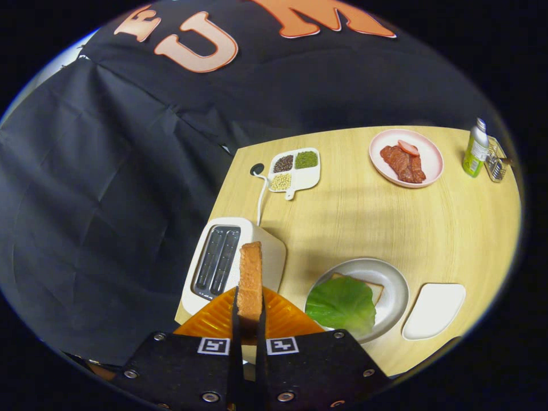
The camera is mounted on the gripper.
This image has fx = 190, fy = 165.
please estimate depth for the surface at <333, 91> -> 19.2 in
please estimate depth for the leafy greens at <341, 304> -> 10.7 in
please estimate depth for the toast slice at <250, 279> -> 4.4 in
please estimate depth for the bench at <394, 222> -> 13.2 in
